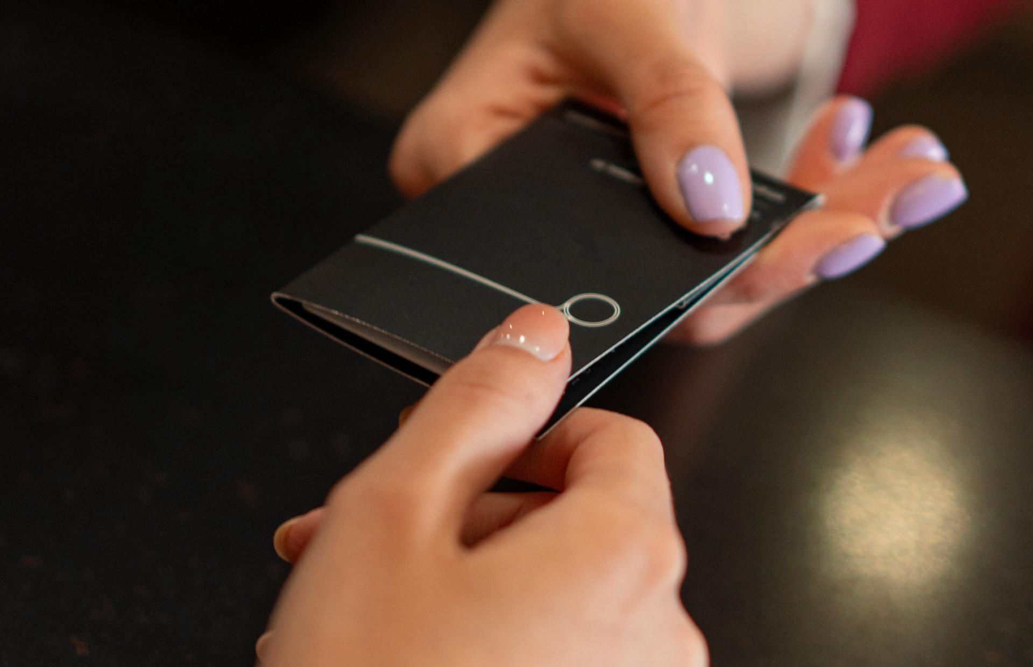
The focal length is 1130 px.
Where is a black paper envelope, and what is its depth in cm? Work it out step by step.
Location: (529, 255)
Opposite edges: (277, 300), (814, 201)
Span in pixels = sqrt((814 - 277)^2 + (300 - 201)^2) = 546 px
Actual span ≈ 10.8 cm
Depth = focal length * actual span / span in pixels = 1130 * 10.8 / 546 = 22.4 cm
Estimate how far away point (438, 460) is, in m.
0.161
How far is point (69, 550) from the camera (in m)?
0.209
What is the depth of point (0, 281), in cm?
26.9
